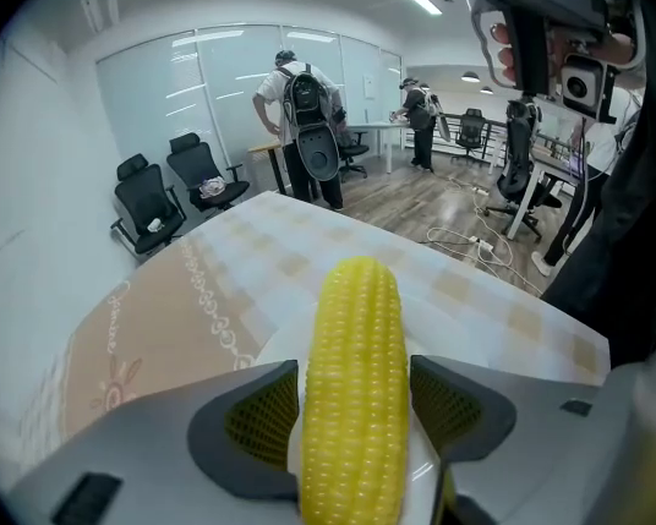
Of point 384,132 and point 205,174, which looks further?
point 384,132

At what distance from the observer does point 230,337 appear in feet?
0.494

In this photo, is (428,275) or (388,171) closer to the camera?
(428,275)

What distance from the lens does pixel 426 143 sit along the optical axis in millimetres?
2526

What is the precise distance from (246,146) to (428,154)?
109.11 inches

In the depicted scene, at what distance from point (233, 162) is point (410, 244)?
101.14 inches

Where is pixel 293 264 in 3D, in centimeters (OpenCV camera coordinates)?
(-3.9, 0.3, 20.7)

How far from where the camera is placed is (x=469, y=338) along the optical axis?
101 millimetres

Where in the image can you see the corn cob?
[351,392]

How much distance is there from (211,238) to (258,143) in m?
2.477

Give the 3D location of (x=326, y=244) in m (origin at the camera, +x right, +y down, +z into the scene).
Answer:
(-0.002, -0.022, 0.225)

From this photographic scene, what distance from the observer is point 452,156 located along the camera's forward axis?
3.417 metres

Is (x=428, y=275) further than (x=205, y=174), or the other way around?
(x=205, y=174)

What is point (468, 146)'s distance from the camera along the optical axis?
110.73 inches

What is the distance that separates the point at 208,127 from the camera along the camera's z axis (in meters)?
1.701

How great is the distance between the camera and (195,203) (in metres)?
1.716

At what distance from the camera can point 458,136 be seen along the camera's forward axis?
3012 mm

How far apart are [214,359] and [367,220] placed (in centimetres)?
172.3
